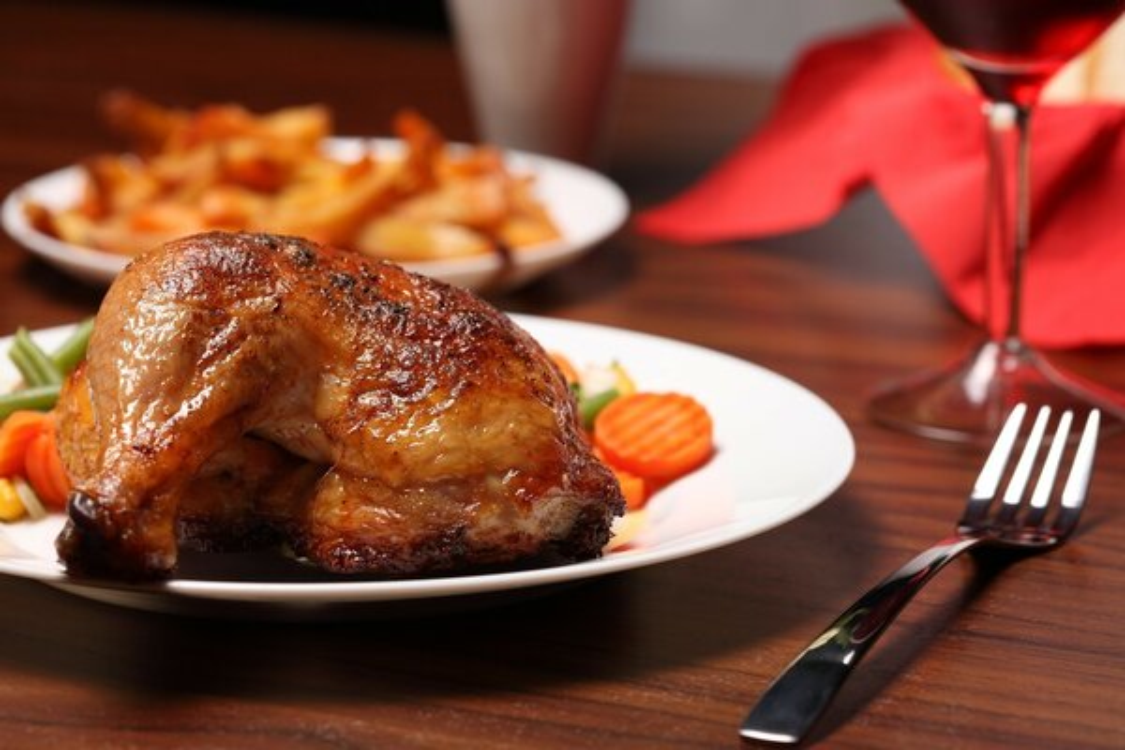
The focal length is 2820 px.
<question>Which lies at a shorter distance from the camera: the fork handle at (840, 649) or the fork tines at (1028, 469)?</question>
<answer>The fork handle, I think.</answer>
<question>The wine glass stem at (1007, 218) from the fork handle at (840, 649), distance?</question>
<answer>They're about 0.371 meters apart.</answer>
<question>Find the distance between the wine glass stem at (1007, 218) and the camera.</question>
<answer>That's 1.043 meters.</answer>
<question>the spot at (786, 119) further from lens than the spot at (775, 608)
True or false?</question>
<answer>True.</answer>
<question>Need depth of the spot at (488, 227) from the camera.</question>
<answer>Maybe 1.112 meters.</answer>
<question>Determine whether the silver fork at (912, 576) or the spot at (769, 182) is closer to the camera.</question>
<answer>I'd say the silver fork at (912, 576).</answer>
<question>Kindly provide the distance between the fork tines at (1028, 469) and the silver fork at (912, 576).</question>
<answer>They're about 0.099 meters apart.</answer>
